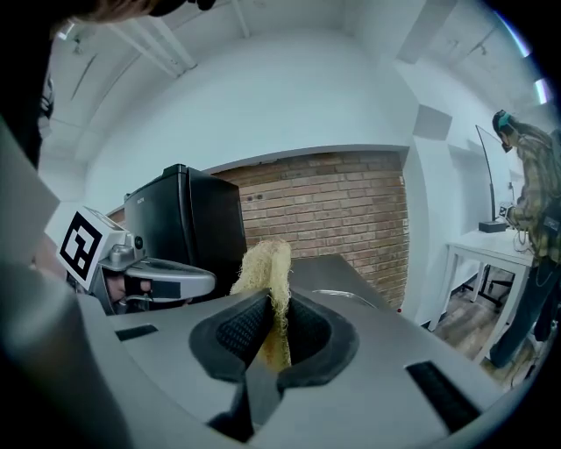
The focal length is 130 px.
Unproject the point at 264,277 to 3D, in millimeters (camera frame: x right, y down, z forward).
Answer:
(-13, 51, 114)

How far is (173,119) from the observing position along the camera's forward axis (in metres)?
0.774

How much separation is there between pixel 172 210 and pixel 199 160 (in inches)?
24.91

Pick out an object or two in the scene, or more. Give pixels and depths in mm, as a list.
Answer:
- scrubber (265, 273): 115 mm

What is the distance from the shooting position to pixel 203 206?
40.5 cm

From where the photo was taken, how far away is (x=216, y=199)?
1.581ft

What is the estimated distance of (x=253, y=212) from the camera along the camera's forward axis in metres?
0.899

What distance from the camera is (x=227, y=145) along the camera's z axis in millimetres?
743

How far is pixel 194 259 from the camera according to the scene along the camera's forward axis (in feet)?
1.123

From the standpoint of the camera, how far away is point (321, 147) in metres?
0.700

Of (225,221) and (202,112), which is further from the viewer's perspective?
(202,112)

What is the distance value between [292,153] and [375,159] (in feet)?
1.994

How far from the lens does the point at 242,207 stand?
90.7cm

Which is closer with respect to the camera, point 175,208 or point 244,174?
point 175,208

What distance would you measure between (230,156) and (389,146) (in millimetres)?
1025

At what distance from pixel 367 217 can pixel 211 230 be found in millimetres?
915

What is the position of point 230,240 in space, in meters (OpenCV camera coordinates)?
(-0.205, 0.084, 0.551)

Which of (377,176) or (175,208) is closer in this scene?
(175,208)
